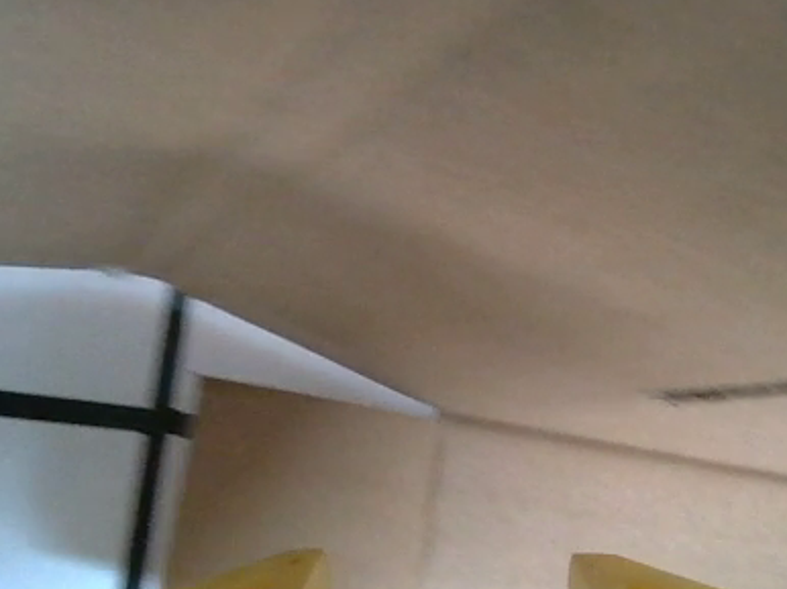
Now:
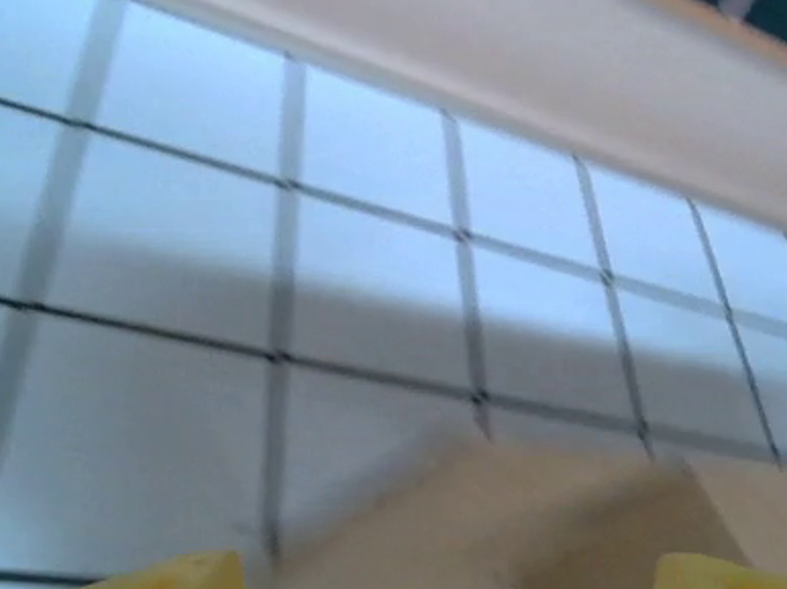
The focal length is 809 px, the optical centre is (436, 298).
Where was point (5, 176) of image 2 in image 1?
out of view
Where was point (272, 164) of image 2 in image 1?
out of view
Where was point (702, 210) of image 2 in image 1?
out of view
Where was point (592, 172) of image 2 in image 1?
out of view
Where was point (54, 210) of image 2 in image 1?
out of view
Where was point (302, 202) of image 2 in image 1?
out of view
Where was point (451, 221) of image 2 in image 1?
out of view
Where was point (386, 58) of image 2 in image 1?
out of view
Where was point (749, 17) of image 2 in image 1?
out of view
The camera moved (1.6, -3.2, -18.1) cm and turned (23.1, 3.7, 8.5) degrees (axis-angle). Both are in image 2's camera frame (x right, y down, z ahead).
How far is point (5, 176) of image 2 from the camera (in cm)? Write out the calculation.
Same point in image 1: out of view, so can't triangulate
Depth ≈ 33.0 cm
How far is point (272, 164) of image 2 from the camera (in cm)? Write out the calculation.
Same point in image 1: out of view, so can't triangulate
Depth ≈ 40.5 cm
